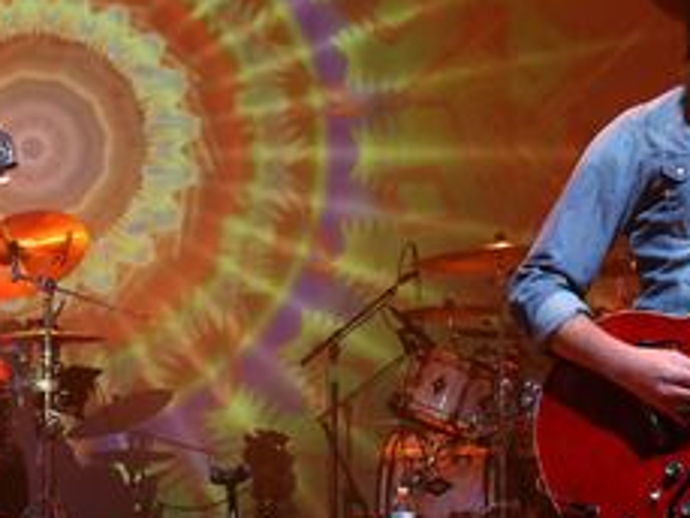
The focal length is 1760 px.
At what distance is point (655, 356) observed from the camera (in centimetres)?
332

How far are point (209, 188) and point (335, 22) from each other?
1183mm

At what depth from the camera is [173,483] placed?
9742 millimetres

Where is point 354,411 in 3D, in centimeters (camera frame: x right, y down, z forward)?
(5, 85, 976)

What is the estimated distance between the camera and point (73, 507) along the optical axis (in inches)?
380

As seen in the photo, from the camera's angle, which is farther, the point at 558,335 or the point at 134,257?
the point at 134,257

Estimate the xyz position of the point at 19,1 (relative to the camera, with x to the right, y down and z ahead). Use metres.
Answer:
(-1.88, -1.48, 10.17)

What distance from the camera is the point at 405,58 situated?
1003cm

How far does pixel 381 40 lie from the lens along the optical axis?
10.0 meters

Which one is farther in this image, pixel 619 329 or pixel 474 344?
pixel 474 344

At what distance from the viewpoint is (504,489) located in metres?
8.52

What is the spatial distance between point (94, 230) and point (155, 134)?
0.66m

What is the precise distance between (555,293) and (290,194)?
6.53 m

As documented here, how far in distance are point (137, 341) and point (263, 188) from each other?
3.70ft

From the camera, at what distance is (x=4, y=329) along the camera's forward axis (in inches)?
375

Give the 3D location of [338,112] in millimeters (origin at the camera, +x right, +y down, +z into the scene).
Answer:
(-36, -827, 10033)

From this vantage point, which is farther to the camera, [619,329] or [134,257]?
[134,257]

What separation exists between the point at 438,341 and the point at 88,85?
2.50m

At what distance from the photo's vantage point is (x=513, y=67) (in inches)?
393

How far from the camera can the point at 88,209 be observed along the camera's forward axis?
10003mm

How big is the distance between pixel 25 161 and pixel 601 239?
7015 millimetres
